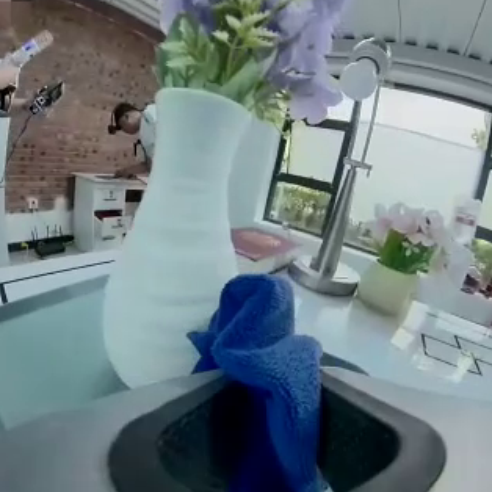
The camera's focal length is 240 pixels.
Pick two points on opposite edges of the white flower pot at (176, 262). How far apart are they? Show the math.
Physical size ~ 6.4 cm
Opposite edges: (133, 229), (234, 256)
Apparent size = sqrt((234 - 133)**2 + (256 - 229)**2) = 105 px
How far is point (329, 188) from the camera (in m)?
3.003
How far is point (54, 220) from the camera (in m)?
1.779
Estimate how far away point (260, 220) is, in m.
3.304
